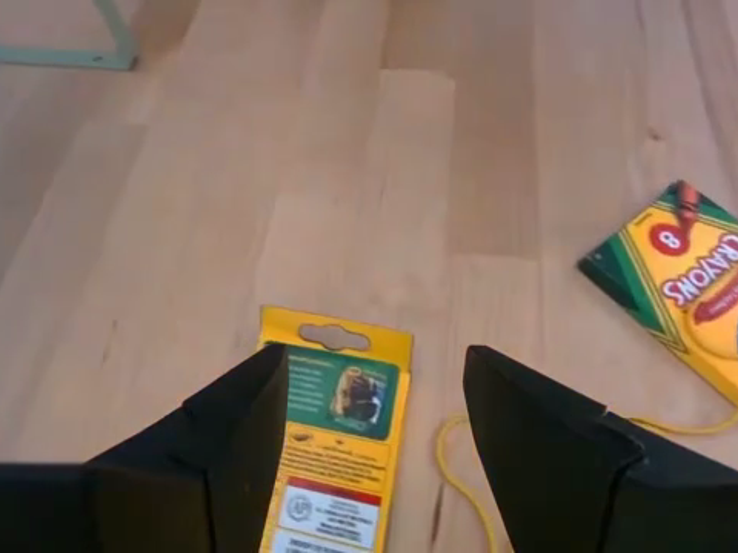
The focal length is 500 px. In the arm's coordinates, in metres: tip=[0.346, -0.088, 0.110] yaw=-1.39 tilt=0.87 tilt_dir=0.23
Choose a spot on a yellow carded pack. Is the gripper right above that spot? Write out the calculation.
Yellow carded pack: at (332, 446)
Spot straight below the gripper: (370, 459)
Gap right in the picture ≈ -0.015 m
Gap up in the picture ≈ 0.006 m
Picture right, in the arm's axes = (cos(yaw), sin(yaw)) = (cos(-1.39), sin(-1.39)) = (0.180, -0.984)
Picture up, in the arm's axes = (-sin(yaw), cos(yaw)) = (0.984, 0.180)
Move = gap right * picture right + gap up * picture up = -0.015 * (0.180, -0.984) + 0.006 * (0.984, 0.180) = (0.003, 0.016) m
New position = tip + move = (0.346, -0.088) + (0.003, 0.016) = (0.349, -0.072) m
Distance to move = sqrt(0.003^2 + 0.016^2) = 0.016 m
Lined up (within 0.02 m)? 0.016 < 0.02, so yes
